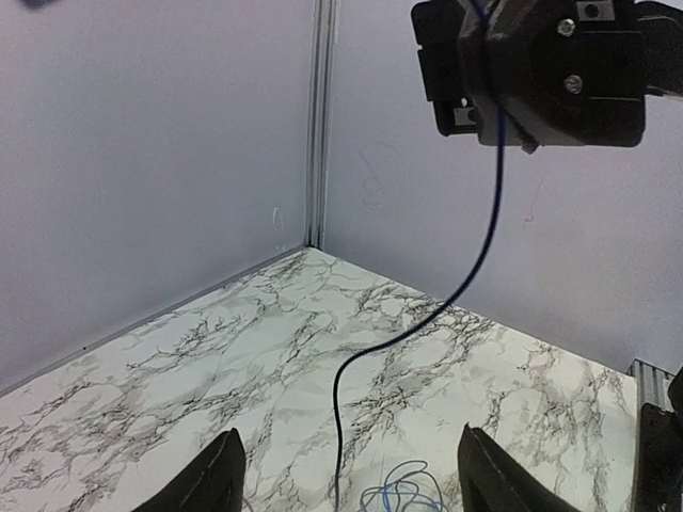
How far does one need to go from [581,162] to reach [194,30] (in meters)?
0.627

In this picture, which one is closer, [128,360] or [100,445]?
[100,445]

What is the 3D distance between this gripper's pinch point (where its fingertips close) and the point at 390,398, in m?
0.354

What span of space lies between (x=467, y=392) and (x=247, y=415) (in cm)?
28.0

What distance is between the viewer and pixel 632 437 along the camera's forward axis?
340mm

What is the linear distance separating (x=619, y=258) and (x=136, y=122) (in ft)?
2.510

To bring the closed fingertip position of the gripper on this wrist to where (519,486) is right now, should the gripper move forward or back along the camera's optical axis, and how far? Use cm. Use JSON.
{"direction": "back", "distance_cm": 3.4}

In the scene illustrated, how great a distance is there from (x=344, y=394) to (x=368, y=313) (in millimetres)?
184

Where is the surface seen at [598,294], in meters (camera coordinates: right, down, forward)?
(0.421, 0.054, 0.506)

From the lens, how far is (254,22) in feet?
1.691

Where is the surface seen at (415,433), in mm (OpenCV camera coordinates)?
(77, 196, 377)

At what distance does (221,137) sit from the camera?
1.831 feet

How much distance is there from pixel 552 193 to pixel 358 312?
37.3cm

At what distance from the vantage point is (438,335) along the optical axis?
1.783 ft

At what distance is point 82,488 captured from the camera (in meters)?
0.256

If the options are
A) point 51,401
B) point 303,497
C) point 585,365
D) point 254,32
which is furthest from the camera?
point 254,32

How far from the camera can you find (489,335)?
545 millimetres

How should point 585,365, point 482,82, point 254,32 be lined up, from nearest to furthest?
1. point 482,82
2. point 585,365
3. point 254,32

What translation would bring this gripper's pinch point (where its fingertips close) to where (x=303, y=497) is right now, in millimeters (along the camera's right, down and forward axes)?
(-45, 176, 206)

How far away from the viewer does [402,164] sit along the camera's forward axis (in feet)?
2.156

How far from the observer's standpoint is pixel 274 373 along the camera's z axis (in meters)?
0.451

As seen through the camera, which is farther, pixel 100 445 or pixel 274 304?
pixel 274 304

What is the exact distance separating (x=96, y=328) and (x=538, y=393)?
66.6 centimetres

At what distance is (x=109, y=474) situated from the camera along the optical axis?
28.1 cm

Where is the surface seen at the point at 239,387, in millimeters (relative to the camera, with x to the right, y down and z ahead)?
(-137, 157, 423)

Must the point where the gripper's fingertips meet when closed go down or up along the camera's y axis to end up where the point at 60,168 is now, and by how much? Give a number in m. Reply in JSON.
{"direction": "up", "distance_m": 0.178}

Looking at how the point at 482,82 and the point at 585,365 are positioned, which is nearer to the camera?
the point at 482,82
